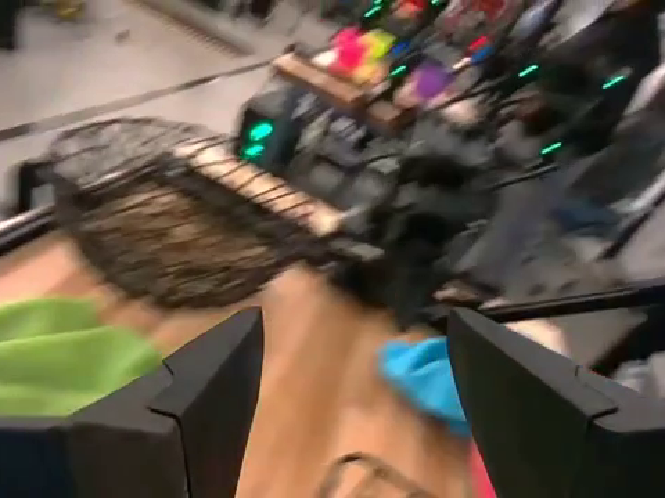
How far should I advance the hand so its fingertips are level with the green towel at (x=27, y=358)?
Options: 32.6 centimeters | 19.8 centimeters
19.8 centimeters
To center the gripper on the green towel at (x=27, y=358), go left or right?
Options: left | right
left
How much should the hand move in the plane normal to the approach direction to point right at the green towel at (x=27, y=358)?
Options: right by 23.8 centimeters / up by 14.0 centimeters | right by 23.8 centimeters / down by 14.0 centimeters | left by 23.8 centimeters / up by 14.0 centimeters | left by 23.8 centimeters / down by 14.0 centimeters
left by 23.8 centimeters / down by 14.0 centimeters
